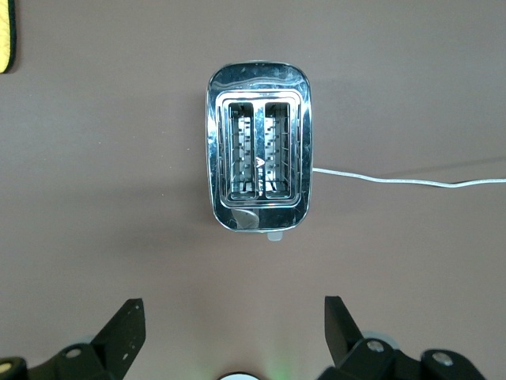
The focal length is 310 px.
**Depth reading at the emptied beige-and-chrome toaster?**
0.452 metres

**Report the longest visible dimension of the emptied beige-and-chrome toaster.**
0.246 metres

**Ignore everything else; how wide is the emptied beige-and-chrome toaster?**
0.156 metres

